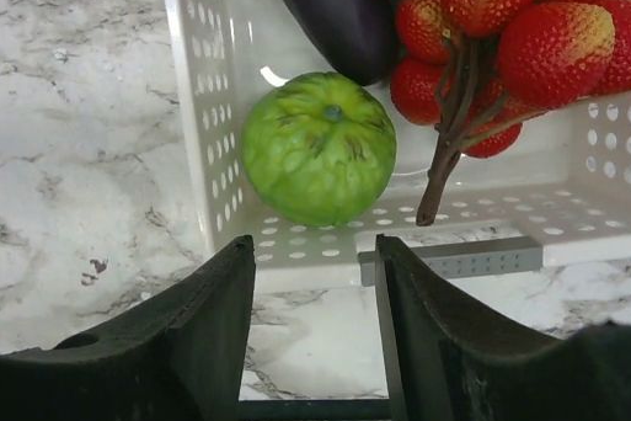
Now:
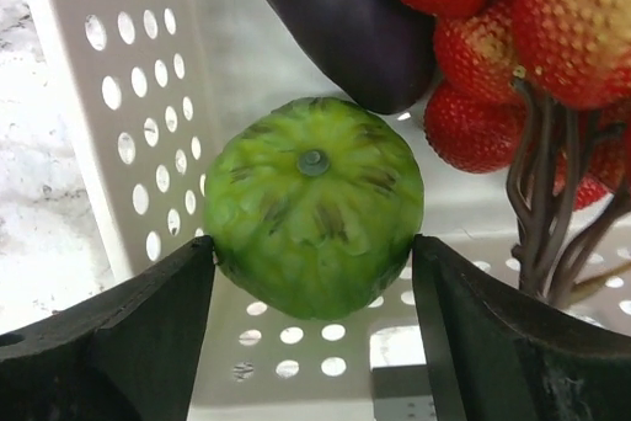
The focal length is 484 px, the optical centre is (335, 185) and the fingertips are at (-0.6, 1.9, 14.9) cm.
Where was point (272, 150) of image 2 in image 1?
[305, 105]
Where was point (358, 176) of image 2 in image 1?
[364, 121]
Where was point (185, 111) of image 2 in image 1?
[224, 84]
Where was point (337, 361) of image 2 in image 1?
[333, 250]
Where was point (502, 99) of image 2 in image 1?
[436, 53]
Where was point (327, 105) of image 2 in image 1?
[334, 75]
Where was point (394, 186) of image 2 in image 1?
[384, 128]
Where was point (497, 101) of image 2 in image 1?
[434, 56]
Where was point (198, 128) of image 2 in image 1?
[230, 98]
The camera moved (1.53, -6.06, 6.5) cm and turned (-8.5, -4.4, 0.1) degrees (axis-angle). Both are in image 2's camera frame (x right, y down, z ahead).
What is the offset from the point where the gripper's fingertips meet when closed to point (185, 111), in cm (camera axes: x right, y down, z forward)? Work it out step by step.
Same point in image 1: (224, 84)
Lens distortion: small
Without the rotation = (224, 84) rotated by (8.5, 4.4, -0.1) degrees = (258, 8)
Shift in y = 8 - 111 = -103 px
Pixels from centre = 8 - 185 = -177 px
Depth = (focal length × move down - pixels from centre × move ahead) / shift = (484 × (-6.06) - (-177) × 6.5) / (-103) = (-2933.04 - (-1150.5)) / (-103) = -1782.54 / (-103) = 17.3 cm
Right of the camera = (x - centre x) × depth / focal length = (185 - 335) × 17.3 / 484 = -5.4 cm
Down from the camera = (y - centre y) × depth / focal length = (111 - 185) × 17.3 / 484 = -2.6 cm
Offset = (right, down, depth) - fingertips = (-5.4, -2.6, 17.3) - (-0.6, 1.9, 14.9) = (-4.8, -4.5, 2.4) cm
Is that point where the fingertips would close? no
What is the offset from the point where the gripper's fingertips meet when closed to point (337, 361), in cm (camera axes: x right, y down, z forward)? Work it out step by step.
Same point in image 1: (333, 250)
Lens distortion: small
Without the rotation = (333, 250) rotated by (8.5, 4.4, -0.1) degrees = (370, 178)
Shift in y = 178 - 361 = -183 px
Pixels from centre = 178 - 185 = -7 px
Depth = (focal length × move down - pixels from centre × move ahead) / shift = (484 × (-6.06) - (-7) × 6.5) / (-183) = (-2933.04 - (-45.5)) / (-183) = -2887.54 / (-183) = 15.8 cm
Right of the camera = (x - centre x) × depth / focal length = (337 - 335) × 15.8 / 484 = 0.1 cm
Down from the camera = (y - centre y) × depth / focal length = (361 - 185) × 15.8 / 484 = 5.7 cm
Offset = (right, down, depth) - fingertips = (0.1, 5.7, 15.8) - (-0.6, 1.9, 14.9) = (0.7, 3.8, 0.9) cm
Is that point where the fingertips would close? no
